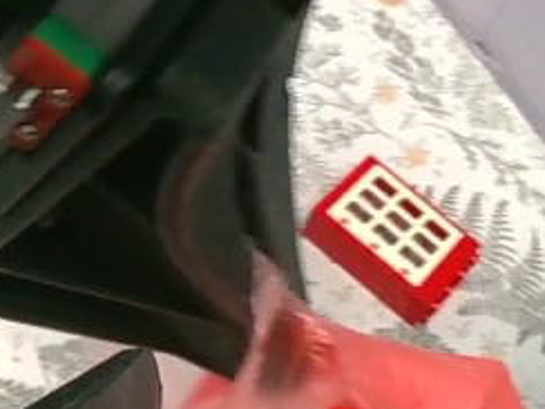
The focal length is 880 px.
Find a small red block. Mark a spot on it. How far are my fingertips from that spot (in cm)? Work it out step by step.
Where the fingertips would meet: at (370, 368), depth ≈ 14.9 cm
Small red block: at (374, 224), depth ≈ 55.4 cm
Forward = object depth - fingertip depth = 55.4 - 14.9 = 40.5 cm
Right of the fingertips ≈ -0.1 cm
Down from the fingertips ≈ -3.9 cm
Distance = √(forward² + right² + down²) = √(40.5² + (-0.1)² + (-3.9)²) = 40.7 cm
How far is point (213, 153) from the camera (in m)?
0.118
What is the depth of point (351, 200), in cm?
55.8
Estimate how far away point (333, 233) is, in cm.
55.3
